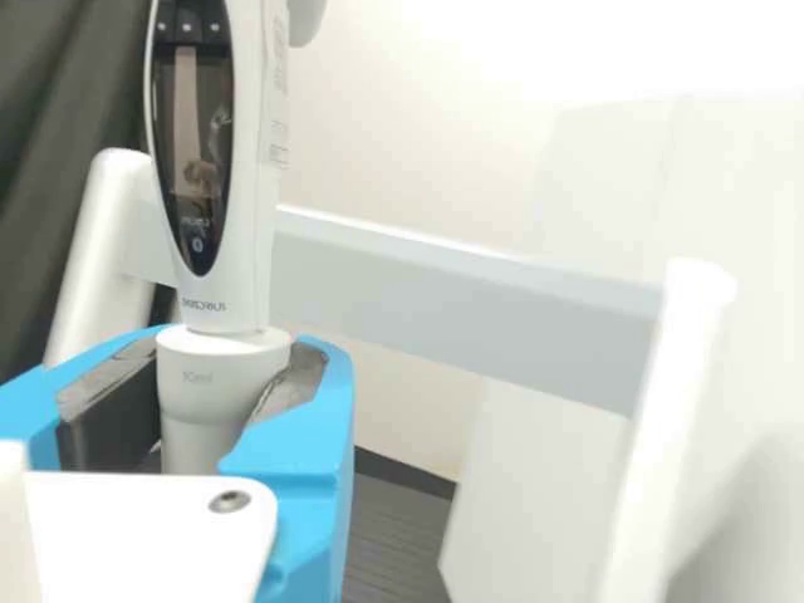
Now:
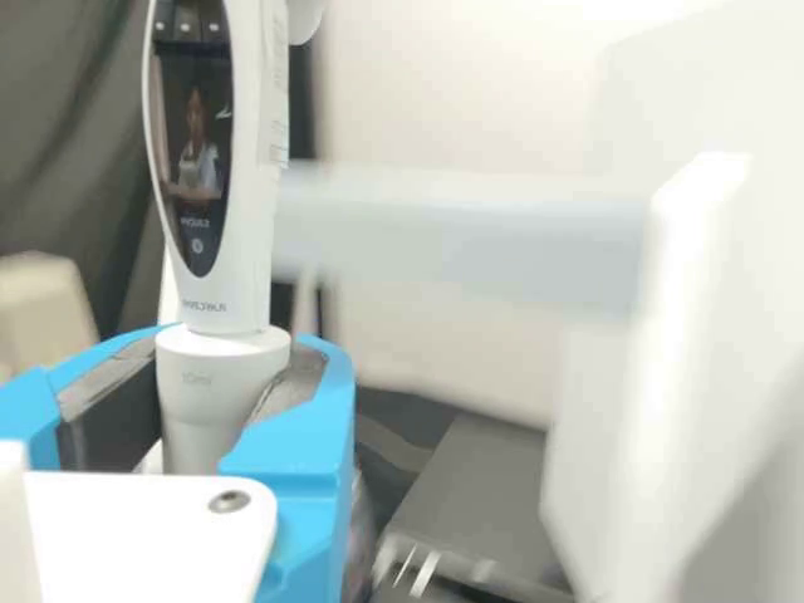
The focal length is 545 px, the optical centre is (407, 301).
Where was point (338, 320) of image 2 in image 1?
hidden
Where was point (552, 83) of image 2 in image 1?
[463, 141]
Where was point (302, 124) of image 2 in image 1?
hidden
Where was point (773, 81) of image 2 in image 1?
[719, 184]
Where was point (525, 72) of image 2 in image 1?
[440, 125]
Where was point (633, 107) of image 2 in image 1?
[568, 182]
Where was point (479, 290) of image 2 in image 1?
[455, 350]
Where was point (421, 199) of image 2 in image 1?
[400, 245]
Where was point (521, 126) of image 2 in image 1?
[431, 175]
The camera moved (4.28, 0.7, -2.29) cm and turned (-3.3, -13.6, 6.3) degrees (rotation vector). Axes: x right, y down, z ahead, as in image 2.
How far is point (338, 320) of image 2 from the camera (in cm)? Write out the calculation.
Match in image 1: hidden, so can't triangulate
Depth by eye ~ 120.8 cm
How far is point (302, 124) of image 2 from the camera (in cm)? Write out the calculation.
Match in image 1: hidden, so can't triangulate
Depth by eye ~ 107.9 cm
